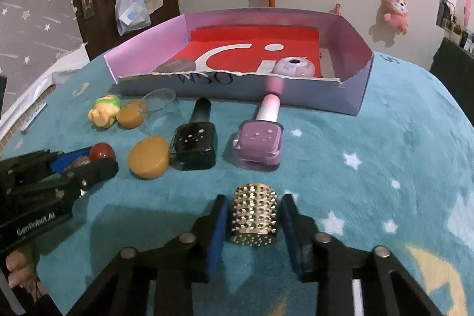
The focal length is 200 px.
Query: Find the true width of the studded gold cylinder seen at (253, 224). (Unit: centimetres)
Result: approx. 2.3 centimetres
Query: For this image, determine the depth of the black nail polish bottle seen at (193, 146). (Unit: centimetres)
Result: approx. 14.0 centimetres
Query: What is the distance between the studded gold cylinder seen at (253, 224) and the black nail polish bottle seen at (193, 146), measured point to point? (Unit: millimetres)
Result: approx. 73 millimetres
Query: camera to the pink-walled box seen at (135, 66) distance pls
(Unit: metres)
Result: approx. 0.254 metres
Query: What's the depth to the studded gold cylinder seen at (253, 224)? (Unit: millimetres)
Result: approx. 98 millimetres
